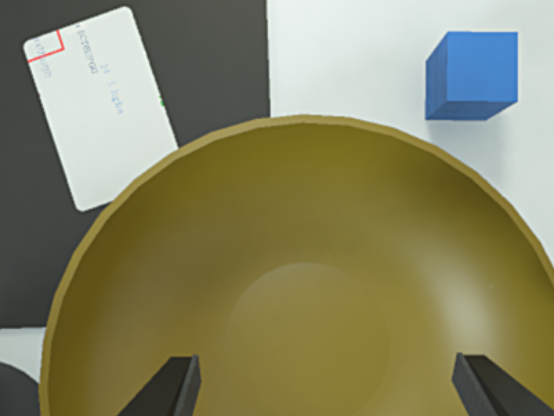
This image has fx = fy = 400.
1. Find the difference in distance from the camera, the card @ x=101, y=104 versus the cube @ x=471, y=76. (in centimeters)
3.5 cm
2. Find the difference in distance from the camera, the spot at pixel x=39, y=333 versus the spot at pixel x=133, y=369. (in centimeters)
2.6 cm
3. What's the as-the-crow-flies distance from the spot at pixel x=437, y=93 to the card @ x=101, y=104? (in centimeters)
15.4 cm
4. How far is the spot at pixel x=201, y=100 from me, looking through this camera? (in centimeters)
19.1 cm
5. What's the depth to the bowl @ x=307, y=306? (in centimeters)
17.8 cm
